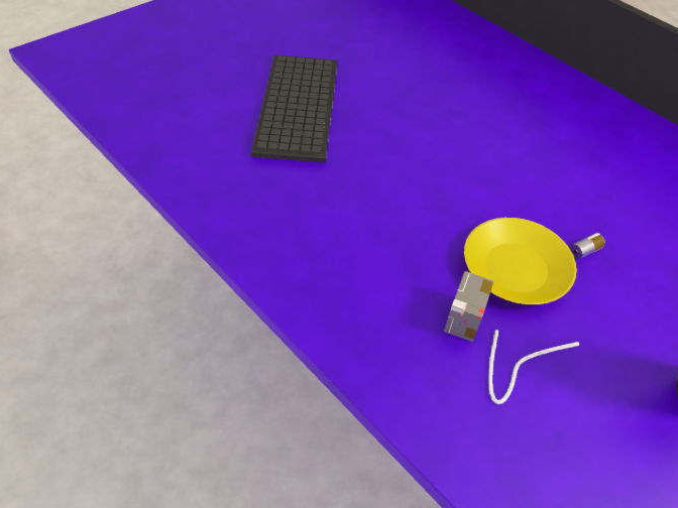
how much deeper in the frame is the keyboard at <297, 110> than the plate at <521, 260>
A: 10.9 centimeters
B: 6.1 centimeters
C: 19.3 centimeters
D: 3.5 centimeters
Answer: C
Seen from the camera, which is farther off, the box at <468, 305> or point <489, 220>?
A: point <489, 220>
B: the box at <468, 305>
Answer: A
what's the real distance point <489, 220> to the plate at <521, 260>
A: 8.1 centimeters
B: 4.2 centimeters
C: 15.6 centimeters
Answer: A
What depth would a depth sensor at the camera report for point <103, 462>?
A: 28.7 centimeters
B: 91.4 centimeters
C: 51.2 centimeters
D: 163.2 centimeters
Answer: D
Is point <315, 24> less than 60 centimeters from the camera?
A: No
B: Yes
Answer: A
